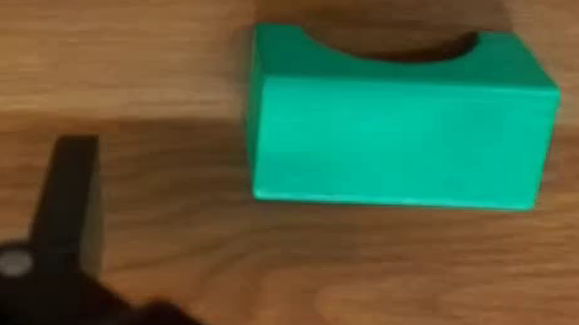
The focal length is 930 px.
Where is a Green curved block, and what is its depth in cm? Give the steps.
Pixel: (377, 132)
Endpoints: (398, 203), (404, 63)
Size in the image = sqrt((404 - 398)**2 + (203 - 63)**2) = 140 px
True size ~ 2.9 cm
Distance = focal length * true size / size in the image = 930 * 2.9 / 140 = 19.3 cm
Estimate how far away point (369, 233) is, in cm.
23.3
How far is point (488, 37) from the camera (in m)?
0.206
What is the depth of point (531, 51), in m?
0.211
